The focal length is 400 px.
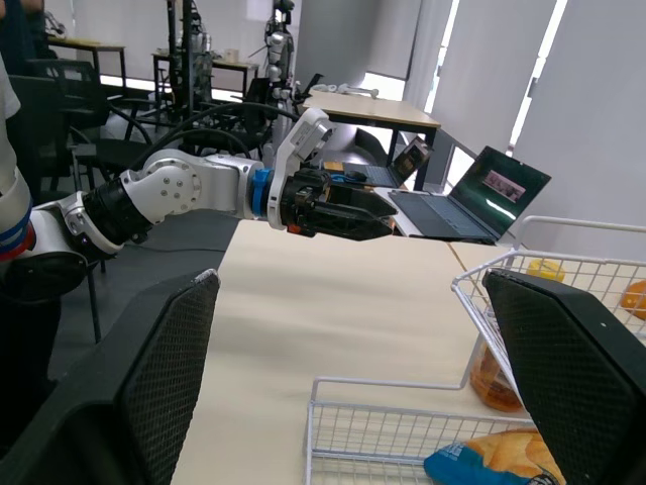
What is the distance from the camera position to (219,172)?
390 mm

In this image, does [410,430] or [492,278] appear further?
[410,430]

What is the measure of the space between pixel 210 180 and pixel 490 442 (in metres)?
0.33

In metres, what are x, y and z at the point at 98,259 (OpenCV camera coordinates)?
(-0.223, 0.013, 0.388)

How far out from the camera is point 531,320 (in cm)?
8.2

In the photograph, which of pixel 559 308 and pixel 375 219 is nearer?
pixel 559 308

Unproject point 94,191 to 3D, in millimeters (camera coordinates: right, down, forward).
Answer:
(-225, -53, 384)

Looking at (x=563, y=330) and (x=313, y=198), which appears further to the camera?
(x=313, y=198)

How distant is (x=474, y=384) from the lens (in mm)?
409

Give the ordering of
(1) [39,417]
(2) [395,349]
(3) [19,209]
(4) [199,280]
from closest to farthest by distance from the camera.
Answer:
(1) [39,417]
(4) [199,280]
(3) [19,209]
(2) [395,349]

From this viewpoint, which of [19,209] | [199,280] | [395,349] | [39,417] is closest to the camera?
[39,417]

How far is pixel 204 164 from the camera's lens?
39.0cm

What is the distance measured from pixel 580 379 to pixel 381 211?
1.101ft

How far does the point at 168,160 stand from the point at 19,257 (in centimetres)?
15.1

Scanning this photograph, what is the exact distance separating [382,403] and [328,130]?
10.77 inches

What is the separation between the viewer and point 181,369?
0.07m

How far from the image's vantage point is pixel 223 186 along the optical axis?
39.6cm

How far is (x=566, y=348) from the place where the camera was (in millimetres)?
71

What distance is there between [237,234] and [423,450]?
454 mm

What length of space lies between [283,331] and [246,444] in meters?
0.15

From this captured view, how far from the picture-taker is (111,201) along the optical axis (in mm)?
373

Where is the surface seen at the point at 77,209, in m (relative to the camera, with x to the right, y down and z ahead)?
(-0.233, -0.034, 0.370)

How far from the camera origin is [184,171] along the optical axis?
1.242 feet
